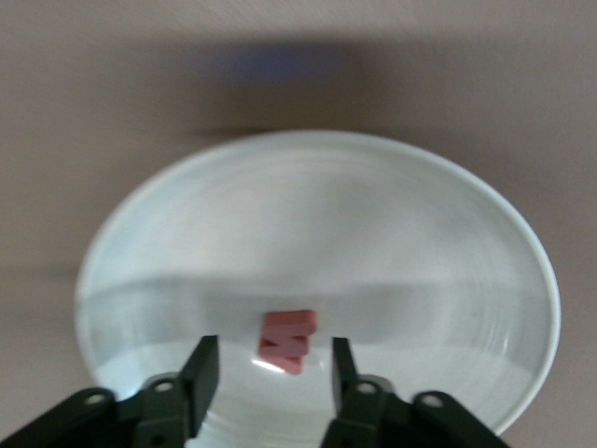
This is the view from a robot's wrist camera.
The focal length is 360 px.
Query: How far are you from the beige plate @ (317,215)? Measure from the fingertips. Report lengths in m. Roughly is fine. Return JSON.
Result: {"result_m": 0.07}
